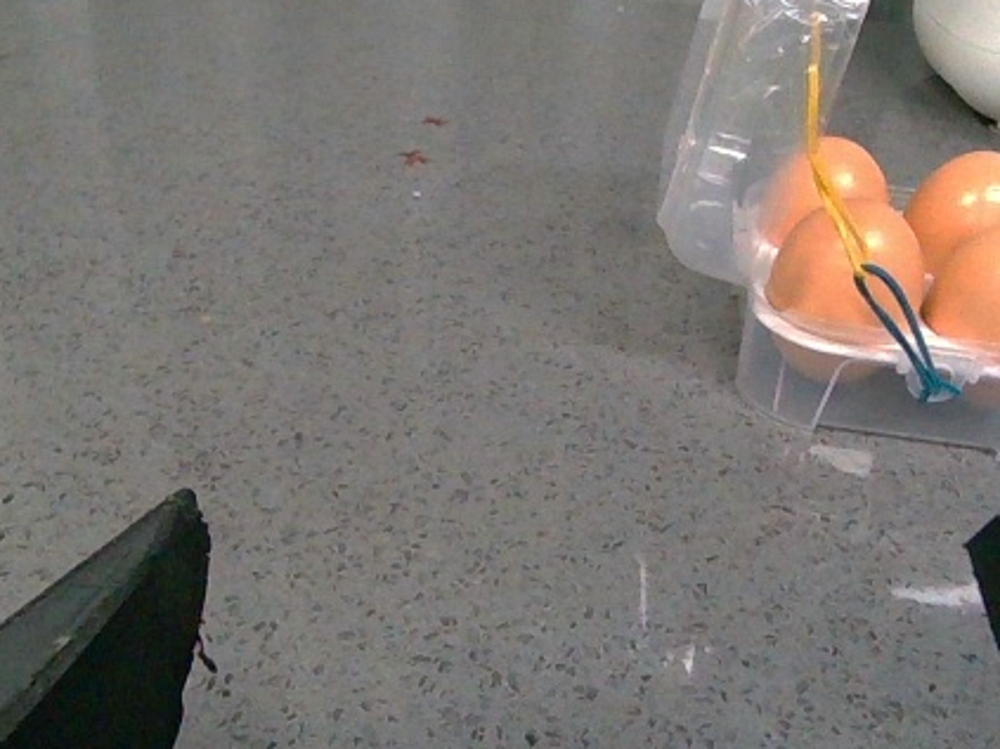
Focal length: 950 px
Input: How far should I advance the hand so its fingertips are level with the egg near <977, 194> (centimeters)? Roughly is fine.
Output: 20 centimeters
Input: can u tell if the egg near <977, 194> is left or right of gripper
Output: right
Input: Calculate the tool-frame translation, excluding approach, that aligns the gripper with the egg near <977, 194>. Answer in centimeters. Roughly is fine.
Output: right by 14 centimeters / down by 4 centimeters
